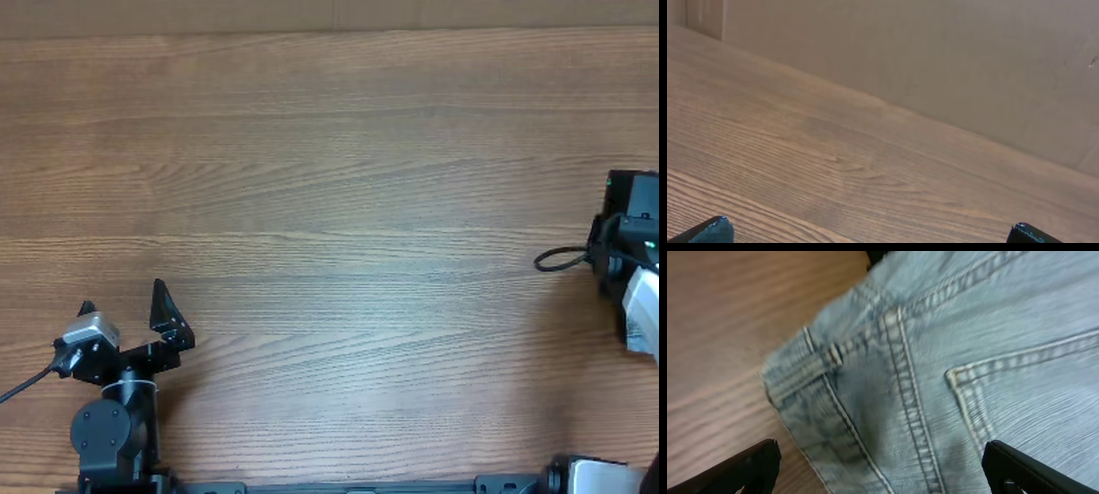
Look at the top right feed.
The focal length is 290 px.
From the camera's viewpoint, is the spot at (698,196) closer in than the spot at (1050,162)?
[A] No
[B] Yes
B

From the camera's viewpoint, is the spot at (953,113) closer in than the spot at (969,2)?
[A] Yes
[B] No
B

From the camera's viewpoint, is the spot at (800,50) closer in than the spot at (771,123)?
[A] Yes
[B] No
B

Please compute the straight-line distance between the spot at (1050,162) and the plain beige wall at pixel (944,41).
[A] 18.2 cm
[B] 34.0 cm
B

Quick sanity check: the plain beige wall at pixel (944,41) more than 100 cm out from the camera?
[A] Yes
[B] No
B

